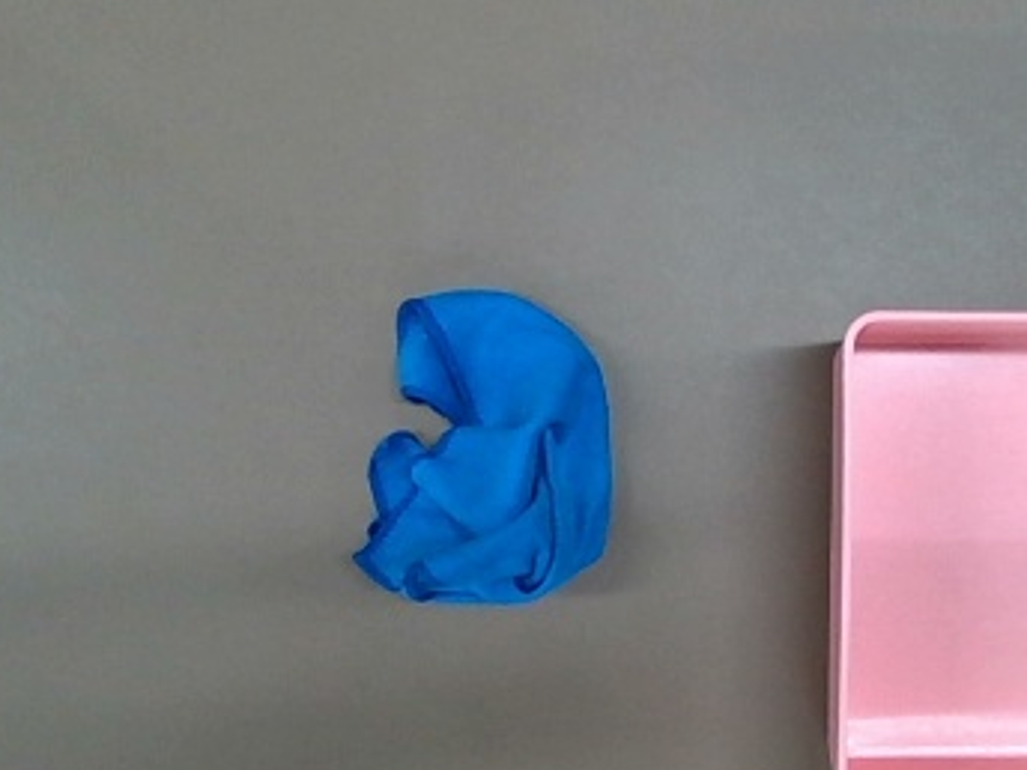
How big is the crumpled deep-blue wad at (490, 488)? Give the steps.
Real span ≈ 15.5 cm
Edges: (475, 603), (517, 295)
Span in the image = sqrt((517 - 475)^2 + (603 - 295)^2) = 311 px
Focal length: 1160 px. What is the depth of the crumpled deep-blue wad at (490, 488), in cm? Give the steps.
Depth = focal length * real span / span in the image = 1160 * 15.5 / 311 = 57.8 cm
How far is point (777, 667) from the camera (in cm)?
61.5
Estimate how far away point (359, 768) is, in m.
0.625
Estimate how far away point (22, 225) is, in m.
0.581
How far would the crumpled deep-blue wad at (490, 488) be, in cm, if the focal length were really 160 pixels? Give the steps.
Depth = focal length * real span / span in the image = 160 * 15.5 / 311 = 8.0 cm
